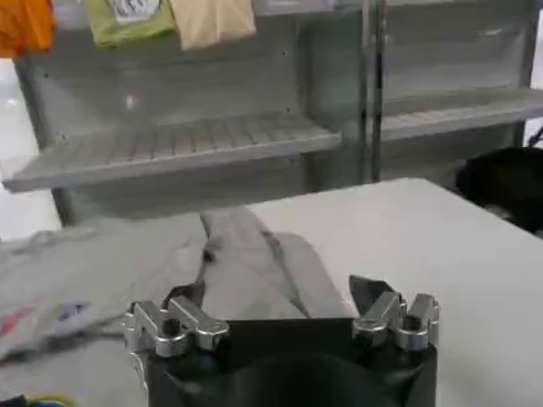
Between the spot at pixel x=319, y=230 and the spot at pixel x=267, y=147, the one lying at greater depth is the spot at pixel x=267, y=147.
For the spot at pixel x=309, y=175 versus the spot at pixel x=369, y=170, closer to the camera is the spot at pixel x=369, y=170.
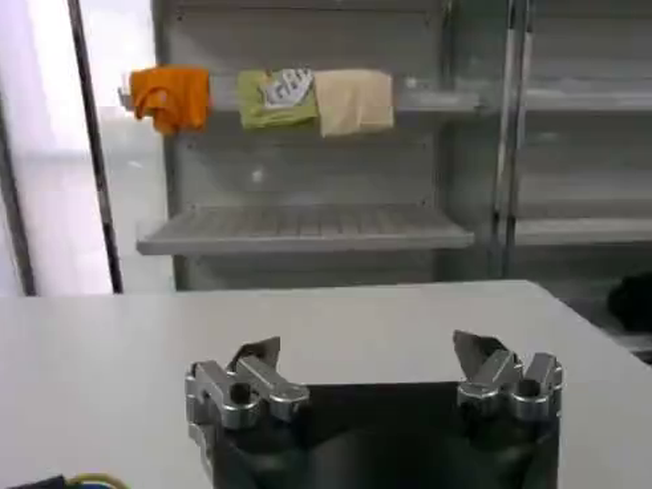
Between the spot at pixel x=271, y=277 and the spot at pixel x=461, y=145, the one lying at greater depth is the spot at pixel x=271, y=277.
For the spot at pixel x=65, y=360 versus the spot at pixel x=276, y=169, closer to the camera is the spot at pixel x=65, y=360.
